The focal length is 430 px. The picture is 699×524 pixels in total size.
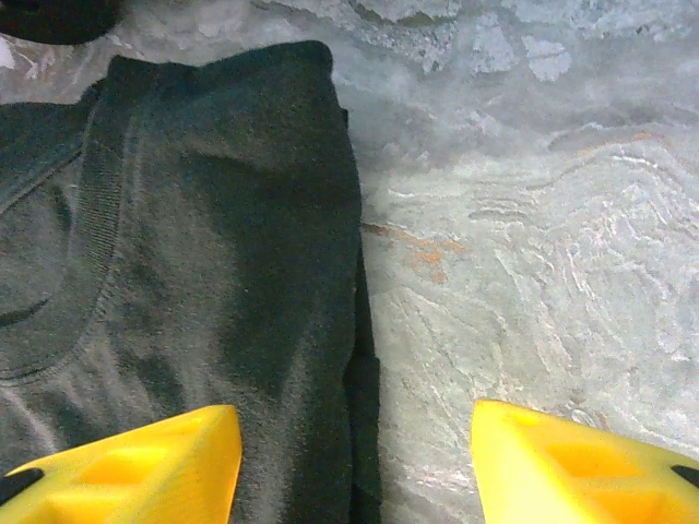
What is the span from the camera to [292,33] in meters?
0.160

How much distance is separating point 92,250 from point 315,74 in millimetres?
91

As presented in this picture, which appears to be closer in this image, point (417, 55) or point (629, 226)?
point (629, 226)

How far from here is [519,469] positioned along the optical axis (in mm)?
69

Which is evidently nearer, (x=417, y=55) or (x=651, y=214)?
(x=651, y=214)

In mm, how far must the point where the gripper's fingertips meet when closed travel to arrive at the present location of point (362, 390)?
47

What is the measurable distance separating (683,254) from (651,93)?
0.047 metres

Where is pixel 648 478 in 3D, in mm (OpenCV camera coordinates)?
(42, 31, 60)

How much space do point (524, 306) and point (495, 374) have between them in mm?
23

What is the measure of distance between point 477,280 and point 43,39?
0.212 meters

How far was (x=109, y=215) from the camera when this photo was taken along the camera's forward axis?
13.5 cm

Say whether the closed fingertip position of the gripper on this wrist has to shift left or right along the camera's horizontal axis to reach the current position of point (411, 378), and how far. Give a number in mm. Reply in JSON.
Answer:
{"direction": "right", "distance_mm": 19}

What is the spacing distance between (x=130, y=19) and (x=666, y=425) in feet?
0.821

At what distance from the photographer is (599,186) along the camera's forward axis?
0.125 metres

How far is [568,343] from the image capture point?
0.414 ft

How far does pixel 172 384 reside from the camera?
0.137m

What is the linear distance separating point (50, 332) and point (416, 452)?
0.136 meters

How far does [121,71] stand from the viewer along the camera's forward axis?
0.462ft

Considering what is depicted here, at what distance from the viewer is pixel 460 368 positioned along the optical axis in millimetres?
136

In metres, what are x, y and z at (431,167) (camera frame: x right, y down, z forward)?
(0.027, -0.032, 0.141)

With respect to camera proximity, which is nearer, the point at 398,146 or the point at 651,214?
the point at 651,214

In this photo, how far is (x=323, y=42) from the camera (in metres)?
0.156

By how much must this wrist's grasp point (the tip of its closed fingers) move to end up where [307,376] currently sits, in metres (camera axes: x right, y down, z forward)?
(-0.014, -0.002, 0.033)

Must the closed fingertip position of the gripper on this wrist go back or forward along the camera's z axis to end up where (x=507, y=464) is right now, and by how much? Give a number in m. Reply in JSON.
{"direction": "back", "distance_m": 0.019}

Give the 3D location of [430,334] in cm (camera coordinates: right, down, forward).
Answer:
(2.6, 2.4, 14.0)
